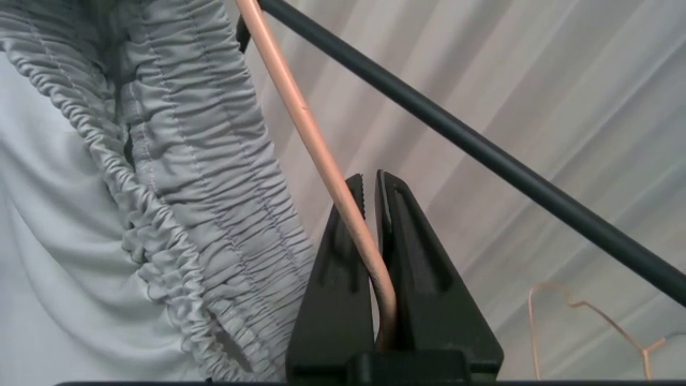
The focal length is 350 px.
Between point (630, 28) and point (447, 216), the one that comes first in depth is point (630, 28).
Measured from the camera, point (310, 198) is 121.0 cm away.
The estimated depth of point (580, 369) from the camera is 90.5 cm.
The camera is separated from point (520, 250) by 91.1 cm.
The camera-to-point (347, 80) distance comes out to 102.9 cm.
